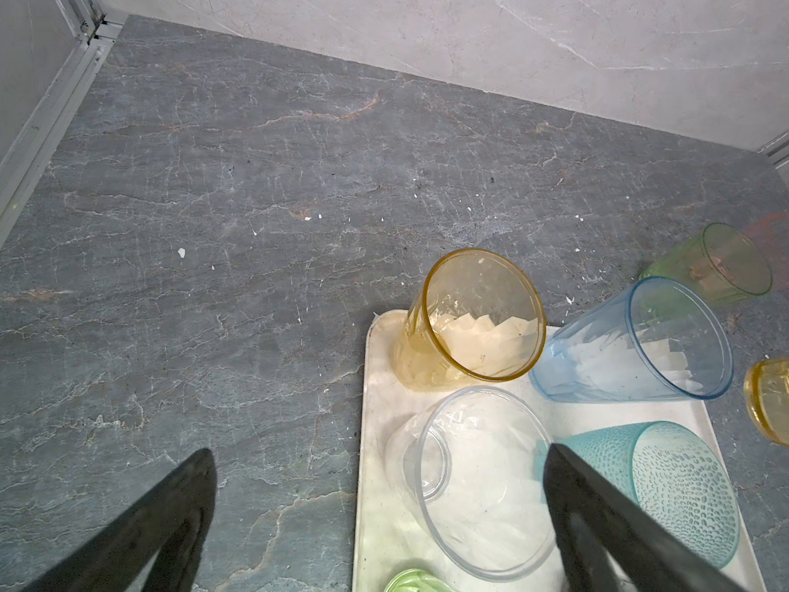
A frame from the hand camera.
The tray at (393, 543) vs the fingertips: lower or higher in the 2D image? Lower
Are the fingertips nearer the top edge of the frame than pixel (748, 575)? Yes
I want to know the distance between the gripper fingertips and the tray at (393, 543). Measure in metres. 0.229
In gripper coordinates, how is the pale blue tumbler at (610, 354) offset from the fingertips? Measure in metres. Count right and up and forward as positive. [0.170, -0.067, 0.135]
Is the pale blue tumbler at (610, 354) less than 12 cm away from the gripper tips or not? No
